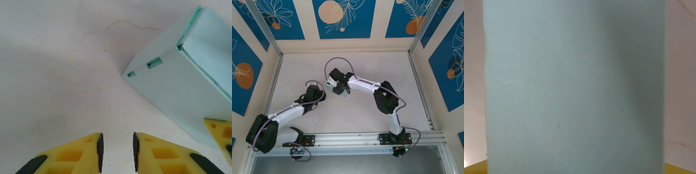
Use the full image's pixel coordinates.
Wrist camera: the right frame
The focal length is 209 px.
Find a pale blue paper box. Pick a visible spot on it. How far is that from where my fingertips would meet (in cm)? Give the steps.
Where the fingertips would meet: at (578, 160), depth: about 9.4 cm
Pale blue paper box: at (575, 76), depth: about 5.0 cm
Ahead = object depth - fingertip depth = 5.0 - 9.4 = -4.4 cm
Right of the fingertips: about -0.1 cm
Down from the fingertips: about -3.6 cm
Distance = sqrt(ahead^2 + right^2 + down^2) = sqrt((-4.4)^2 + (-0.1)^2 + (-3.6)^2) = 5.7 cm
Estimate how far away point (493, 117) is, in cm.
4.9
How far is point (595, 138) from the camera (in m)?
0.051
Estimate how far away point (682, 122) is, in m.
0.166
